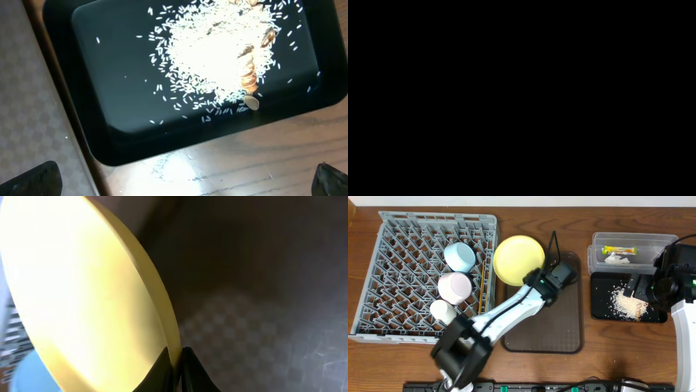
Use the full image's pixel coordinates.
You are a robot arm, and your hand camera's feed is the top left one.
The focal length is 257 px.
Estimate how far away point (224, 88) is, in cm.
28.9
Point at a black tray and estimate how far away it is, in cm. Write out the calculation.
Position in the image: (68, 14)
Edge pixels: (66, 80), (333, 3)
Apparent span = sqrt((333 - 66)^2 + (80 - 3)^2) = 278 px
Physical span: about 27.6 cm
Depth = focal length * physical span / apparent span = 257 * 27.6 / 278 = 25.5 cm
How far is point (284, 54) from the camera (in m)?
0.282
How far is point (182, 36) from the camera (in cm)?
28.4
